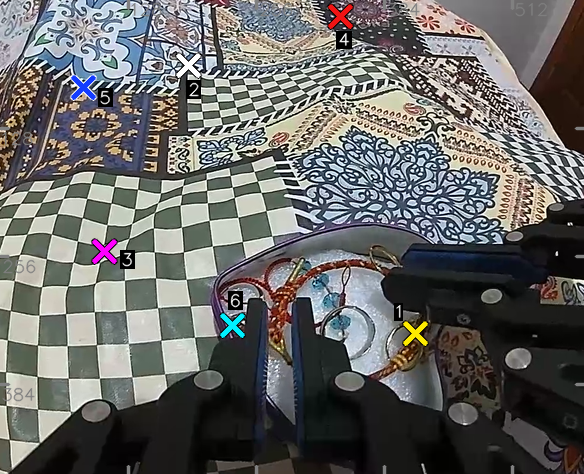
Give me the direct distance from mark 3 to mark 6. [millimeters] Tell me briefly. Straight-line distance, mark 3 to mark 6: 85 mm.
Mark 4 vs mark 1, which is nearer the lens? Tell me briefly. Looking at mark 4 and mark 1, what sits nearer the lens is mark 1.
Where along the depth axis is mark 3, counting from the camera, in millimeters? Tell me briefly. The camera sees mark 3 at a depth of 169 mm.
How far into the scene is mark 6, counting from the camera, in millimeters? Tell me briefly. Mark 6 is at a depth of 133 mm.
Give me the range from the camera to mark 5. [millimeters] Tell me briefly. The range from the camera to mark 5 is 265 mm.
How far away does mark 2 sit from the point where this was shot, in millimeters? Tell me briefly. Measured from the camera, mark 2 is 324 mm away.
